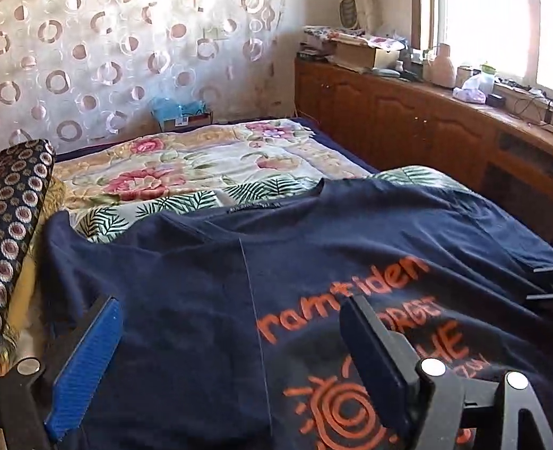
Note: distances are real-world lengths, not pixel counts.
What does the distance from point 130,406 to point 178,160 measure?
106.9 centimetres

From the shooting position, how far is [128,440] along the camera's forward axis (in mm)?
140

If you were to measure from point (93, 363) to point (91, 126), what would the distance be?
195.1 centimetres

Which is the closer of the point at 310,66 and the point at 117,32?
the point at 117,32

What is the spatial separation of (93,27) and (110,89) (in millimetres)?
390

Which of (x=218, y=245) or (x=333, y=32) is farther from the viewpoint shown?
(x=333, y=32)

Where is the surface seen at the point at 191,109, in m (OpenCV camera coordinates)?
(-0.481, -0.675, 1.777)

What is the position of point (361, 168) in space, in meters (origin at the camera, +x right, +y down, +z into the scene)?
(0.303, -0.197, 1.118)

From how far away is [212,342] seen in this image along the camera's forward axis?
8.24 inches

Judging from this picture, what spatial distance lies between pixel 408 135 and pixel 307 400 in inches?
59.17

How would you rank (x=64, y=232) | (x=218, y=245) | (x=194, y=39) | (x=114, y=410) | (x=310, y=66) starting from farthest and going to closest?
(x=310, y=66)
(x=194, y=39)
(x=218, y=245)
(x=64, y=232)
(x=114, y=410)

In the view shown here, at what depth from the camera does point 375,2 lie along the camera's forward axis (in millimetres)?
1654

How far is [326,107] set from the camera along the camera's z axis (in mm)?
1916

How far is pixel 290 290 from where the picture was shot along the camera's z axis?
10.15 inches

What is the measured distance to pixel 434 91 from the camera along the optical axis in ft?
4.301

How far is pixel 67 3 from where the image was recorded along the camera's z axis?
3.878 feet

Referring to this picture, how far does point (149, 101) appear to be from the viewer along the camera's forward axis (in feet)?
5.709
